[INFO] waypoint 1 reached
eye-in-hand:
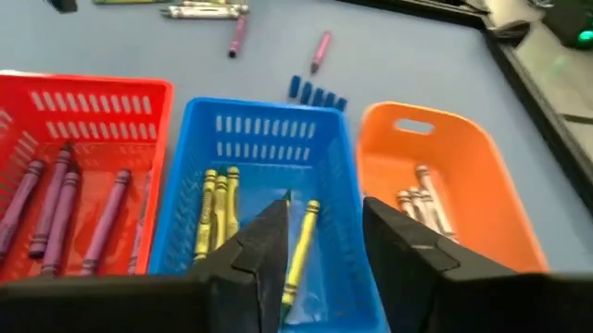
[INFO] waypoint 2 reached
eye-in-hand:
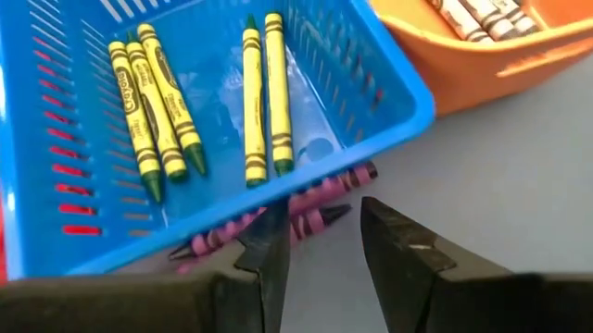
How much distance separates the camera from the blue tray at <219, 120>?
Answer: Depth: 0.142 m.
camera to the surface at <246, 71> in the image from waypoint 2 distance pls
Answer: I'd say 0.141 m.
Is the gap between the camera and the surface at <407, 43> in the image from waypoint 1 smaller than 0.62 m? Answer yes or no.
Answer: Yes
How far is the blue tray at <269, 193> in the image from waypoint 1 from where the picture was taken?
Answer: About 0.238 m.
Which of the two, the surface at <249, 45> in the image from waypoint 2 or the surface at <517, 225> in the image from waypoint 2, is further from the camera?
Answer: That would be the surface at <249, 45> in the image from waypoint 2.
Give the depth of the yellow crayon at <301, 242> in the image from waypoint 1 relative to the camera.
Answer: That's 0.212 m.
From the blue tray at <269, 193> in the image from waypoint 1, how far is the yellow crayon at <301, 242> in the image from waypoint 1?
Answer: I'd say 0.048 m.
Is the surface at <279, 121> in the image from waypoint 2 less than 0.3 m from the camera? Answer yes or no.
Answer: Yes
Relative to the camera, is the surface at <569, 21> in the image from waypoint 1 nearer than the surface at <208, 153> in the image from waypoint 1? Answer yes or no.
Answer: No
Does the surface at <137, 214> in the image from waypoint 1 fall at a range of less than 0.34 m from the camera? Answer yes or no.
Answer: Yes
